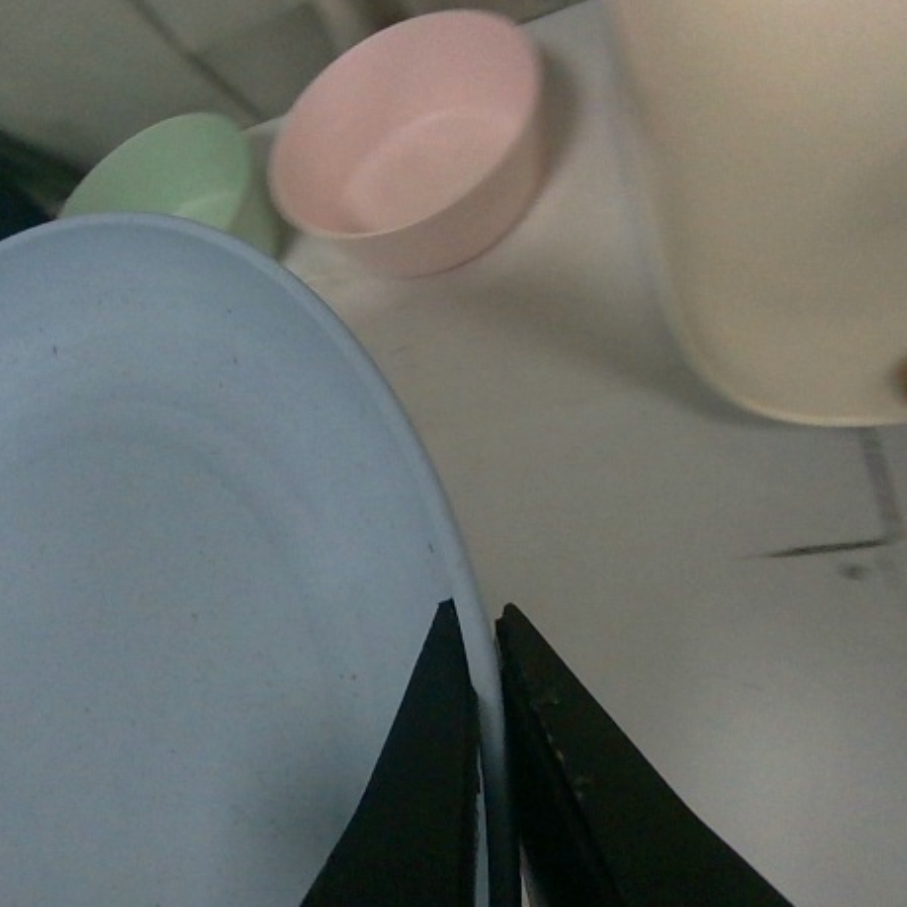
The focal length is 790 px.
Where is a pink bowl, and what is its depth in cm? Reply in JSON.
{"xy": [406, 155], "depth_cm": 37.1}
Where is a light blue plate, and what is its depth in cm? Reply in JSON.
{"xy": [107, 552], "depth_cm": 15.3}
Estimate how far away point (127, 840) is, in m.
0.13
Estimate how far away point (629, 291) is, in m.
0.29
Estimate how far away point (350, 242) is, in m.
0.31
